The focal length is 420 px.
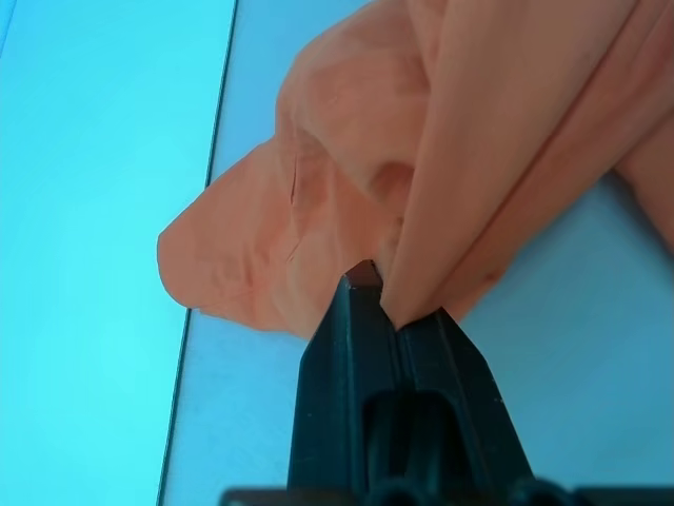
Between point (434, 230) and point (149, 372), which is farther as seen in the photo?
point (149, 372)

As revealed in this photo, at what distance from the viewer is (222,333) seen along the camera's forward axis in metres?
0.247

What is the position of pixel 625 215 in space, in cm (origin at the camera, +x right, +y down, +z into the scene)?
(11.3, -1.4, 16.2)

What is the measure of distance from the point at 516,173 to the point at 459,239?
0.014 m

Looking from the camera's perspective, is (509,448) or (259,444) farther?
(259,444)

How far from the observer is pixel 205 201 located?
21.8 cm

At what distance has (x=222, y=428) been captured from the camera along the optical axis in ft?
0.764

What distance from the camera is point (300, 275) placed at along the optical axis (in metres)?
0.146

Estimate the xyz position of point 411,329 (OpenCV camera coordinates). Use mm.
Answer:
(12, 12, 68)

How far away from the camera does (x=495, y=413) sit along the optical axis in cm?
6.1

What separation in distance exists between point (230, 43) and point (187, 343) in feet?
0.690

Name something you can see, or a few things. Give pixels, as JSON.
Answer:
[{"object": "cloth", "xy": [347, 158]}]

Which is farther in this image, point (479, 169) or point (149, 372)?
point (149, 372)

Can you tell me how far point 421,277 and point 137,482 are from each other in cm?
27.0

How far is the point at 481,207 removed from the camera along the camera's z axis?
65mm

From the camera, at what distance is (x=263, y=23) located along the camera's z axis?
0.285 m

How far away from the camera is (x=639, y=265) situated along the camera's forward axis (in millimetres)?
157
